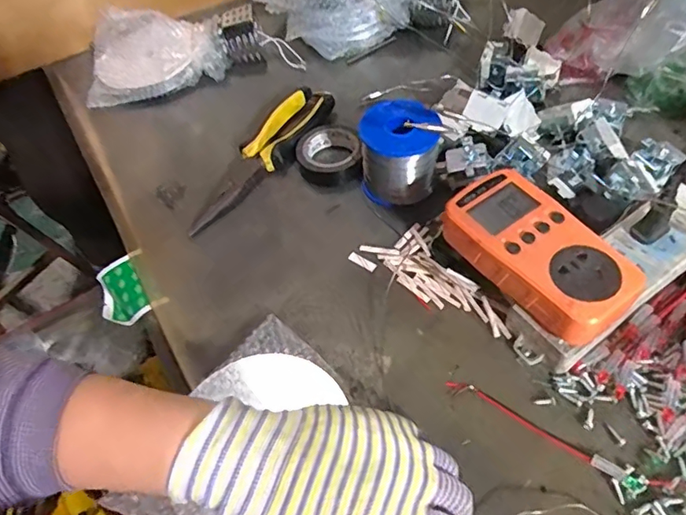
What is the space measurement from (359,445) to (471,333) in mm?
142

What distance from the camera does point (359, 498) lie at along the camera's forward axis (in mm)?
247

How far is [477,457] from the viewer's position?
32.4 cm

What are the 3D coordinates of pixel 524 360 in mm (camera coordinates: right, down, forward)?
(127, 72, 357)

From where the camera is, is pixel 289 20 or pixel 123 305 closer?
pixel 123 305

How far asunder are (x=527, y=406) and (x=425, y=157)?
20.3 centimetres

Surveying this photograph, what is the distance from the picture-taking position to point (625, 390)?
1.099ft

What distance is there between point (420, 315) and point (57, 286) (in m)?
1.221

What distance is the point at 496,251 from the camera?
0.336 m

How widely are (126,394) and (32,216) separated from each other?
1.411 metres

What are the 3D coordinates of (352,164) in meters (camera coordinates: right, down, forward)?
(0.008, -0.083, 0.464)

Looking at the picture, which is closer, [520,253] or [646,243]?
[520,253]

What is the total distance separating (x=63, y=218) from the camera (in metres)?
1.095

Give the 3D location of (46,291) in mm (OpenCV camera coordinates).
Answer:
(-753, 87, 1326)

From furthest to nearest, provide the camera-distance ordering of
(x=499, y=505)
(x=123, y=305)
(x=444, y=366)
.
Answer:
(x=123, y=305) > (x=444, y=366) > (x=499, y=505)

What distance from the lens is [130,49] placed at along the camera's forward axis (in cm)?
57.1

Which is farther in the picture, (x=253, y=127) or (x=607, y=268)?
(x=253, y=127)

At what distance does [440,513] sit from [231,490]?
106 mm

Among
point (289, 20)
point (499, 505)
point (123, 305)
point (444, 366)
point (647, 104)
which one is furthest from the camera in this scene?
point (289, 20)

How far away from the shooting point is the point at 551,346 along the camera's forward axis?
33.5 centimetres

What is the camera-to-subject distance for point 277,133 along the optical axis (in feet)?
1.635

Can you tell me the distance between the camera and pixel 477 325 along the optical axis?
378 mm

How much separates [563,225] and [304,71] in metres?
0.359
